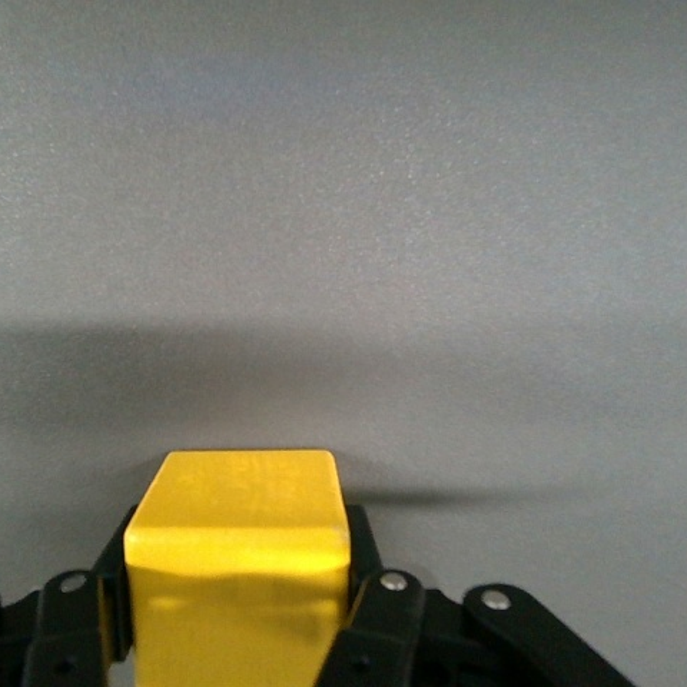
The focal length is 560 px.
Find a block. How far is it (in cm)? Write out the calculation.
Position in the image: (236, 551)
Opposite edges: (126, 568), (349, 568)
Span in pixels = 349 - 126 = 223 px
Real span ≈ 4.6 cm
Depth = focal length * real span / span in pixels = 560 * 4.6 / 223 = 11.6 cm
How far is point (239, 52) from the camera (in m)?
0.146
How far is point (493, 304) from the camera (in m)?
0.156
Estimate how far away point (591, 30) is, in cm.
14.5
